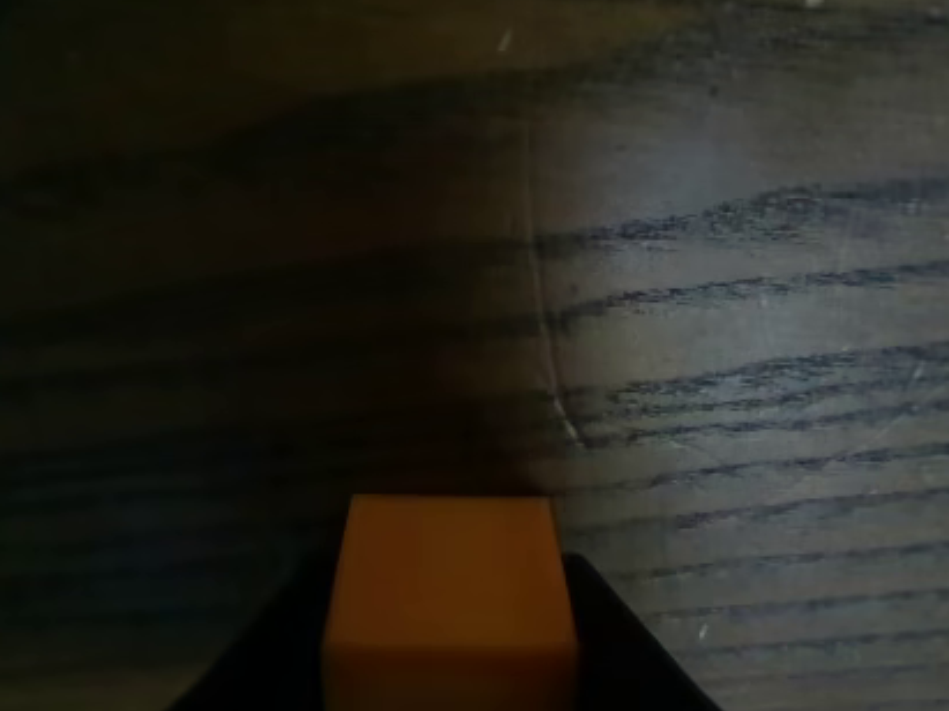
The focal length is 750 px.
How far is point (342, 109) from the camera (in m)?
0.080
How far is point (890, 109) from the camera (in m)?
0.083
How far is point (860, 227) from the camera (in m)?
0.087
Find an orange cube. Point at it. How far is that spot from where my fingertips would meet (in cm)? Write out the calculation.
Where the fingertips would meet: pixel (440, 597), depth: about 9.6 cm
Orange cube: pixel (451, 640), depth: about 7.2 cm
Ahead = object depth - fingertip depth = 7.2 - 9.6 = -2.4 cm
Right of the fingertips: about 0.1 cm
Down from the fingertips: about -0.5 cm
Straight-line distance = sqrt(ahead^2 + right^2 + down^2) = sqrt((-2.4)^2 + 0.1^2 + (-0.5)^2) = 2.5 cm
